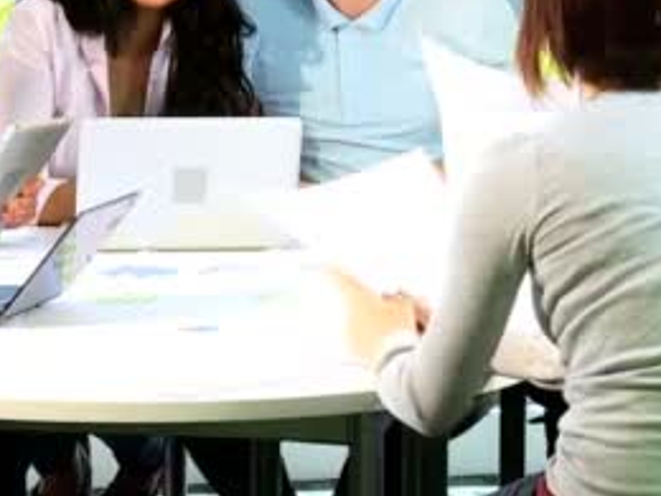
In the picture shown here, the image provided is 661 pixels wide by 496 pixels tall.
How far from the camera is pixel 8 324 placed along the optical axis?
276 cm

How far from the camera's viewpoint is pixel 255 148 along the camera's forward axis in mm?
3204

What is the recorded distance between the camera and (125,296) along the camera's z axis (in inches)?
118

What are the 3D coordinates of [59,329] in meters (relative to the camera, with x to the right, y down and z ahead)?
(-0.33, 0.10, 2.73)

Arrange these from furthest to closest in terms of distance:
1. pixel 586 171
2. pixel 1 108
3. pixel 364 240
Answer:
pixel 1 108 → pixel 364 240 → pixel 586 171

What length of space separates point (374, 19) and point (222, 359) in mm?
1379

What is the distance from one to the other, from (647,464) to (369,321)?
47 cm

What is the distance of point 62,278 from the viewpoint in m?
2.94

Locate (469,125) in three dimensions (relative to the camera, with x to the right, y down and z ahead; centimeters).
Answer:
(19, -17, 307)

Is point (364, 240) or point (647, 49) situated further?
point (364, 240)

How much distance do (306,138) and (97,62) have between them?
1.25 feet

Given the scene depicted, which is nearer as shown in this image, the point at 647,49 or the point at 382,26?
the point at 647,49

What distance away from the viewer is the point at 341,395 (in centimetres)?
235

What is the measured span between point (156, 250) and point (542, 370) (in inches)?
43.7

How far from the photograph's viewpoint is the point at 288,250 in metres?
3.40

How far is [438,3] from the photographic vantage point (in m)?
3.86

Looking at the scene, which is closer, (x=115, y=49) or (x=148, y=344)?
(x=148, y=344)

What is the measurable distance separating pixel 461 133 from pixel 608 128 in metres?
0.97

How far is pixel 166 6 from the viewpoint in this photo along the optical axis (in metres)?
3.71

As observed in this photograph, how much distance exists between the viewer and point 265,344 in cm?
264

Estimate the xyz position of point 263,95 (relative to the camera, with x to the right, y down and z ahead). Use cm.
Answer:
(-11, -26, 379)

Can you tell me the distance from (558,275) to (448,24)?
179 centimetres

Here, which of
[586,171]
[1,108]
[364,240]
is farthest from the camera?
[1,108]
